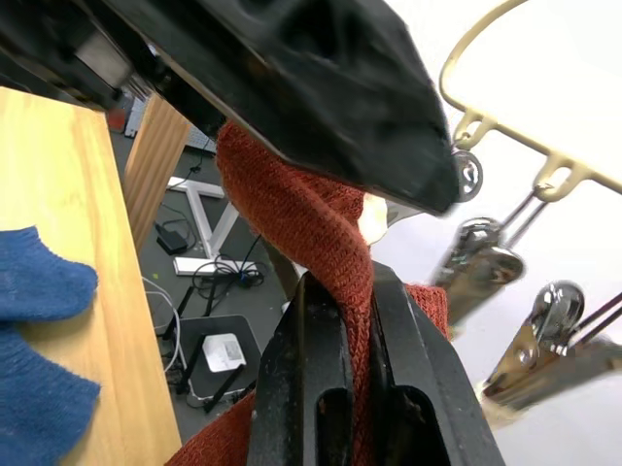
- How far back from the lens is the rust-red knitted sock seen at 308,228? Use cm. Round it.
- 7 cm
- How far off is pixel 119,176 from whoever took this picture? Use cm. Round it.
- 44 cm
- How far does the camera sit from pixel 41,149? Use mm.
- 402 mm
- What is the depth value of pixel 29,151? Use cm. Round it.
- 39 cm
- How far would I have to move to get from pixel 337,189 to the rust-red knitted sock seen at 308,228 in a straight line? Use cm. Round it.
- 1 cm
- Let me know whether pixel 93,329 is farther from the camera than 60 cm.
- nope
